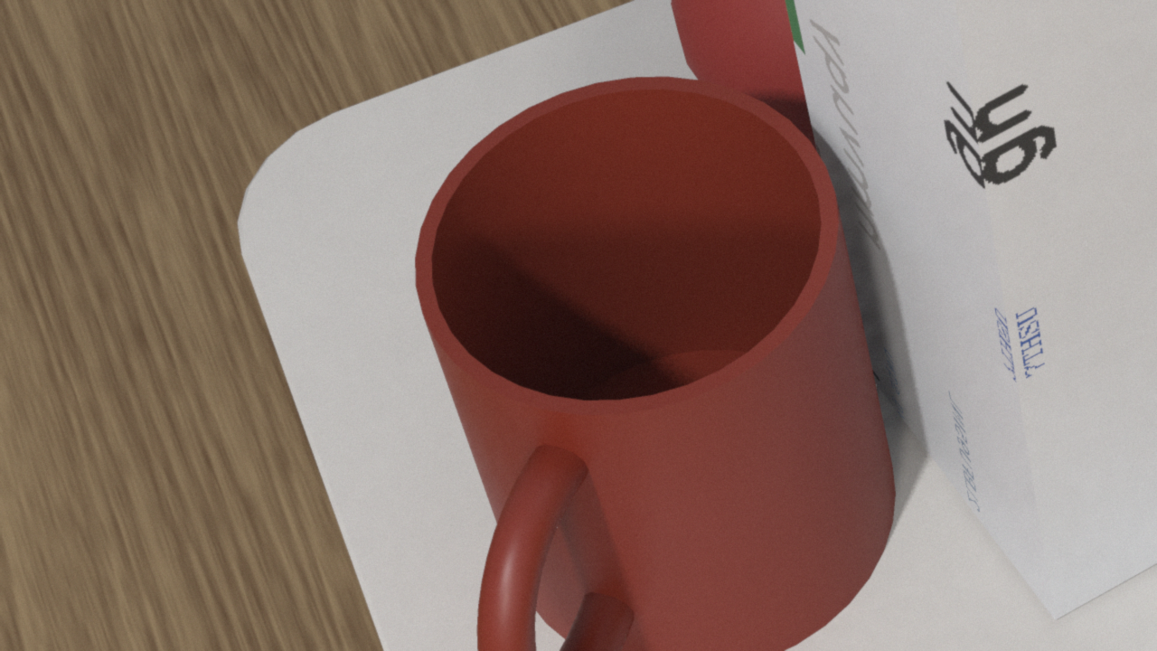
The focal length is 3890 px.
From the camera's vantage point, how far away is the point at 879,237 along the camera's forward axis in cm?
68.7

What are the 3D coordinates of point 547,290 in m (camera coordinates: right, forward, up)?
(-0.006, 0.725, 0.006)

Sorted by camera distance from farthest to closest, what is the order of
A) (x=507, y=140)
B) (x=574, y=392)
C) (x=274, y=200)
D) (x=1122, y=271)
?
(x=274, y=200)
(x=574, y=392)
(x=507, y=140)
(x=1122, y=271)

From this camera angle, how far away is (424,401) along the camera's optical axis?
76.4 cm

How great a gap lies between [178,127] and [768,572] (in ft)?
1.944

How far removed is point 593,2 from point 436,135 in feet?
1.489

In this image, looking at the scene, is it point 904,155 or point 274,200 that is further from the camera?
point 274,200

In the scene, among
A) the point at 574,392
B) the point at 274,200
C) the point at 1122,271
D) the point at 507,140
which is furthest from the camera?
the point at 274,200

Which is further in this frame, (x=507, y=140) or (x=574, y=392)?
(x=574, y=392)

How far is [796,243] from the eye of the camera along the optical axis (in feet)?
2.323

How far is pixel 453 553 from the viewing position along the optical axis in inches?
29.14

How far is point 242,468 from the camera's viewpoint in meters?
1.165

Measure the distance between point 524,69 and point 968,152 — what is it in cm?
21.8

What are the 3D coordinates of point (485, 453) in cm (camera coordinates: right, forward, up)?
(-1.6, 68.4, -2.2)

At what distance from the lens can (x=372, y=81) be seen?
1250 mm

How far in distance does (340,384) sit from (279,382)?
0.414 metres

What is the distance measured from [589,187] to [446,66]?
54.1cm

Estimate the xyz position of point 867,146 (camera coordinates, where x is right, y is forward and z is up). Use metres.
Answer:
(0.049, 0.663, 0.030)

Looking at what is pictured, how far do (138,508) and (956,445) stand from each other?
49.7 centimetres

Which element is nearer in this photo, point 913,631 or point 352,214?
point 913,631

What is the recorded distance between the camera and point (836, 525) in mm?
699

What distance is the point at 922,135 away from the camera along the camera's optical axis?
627mm

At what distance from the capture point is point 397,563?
0.741 meters
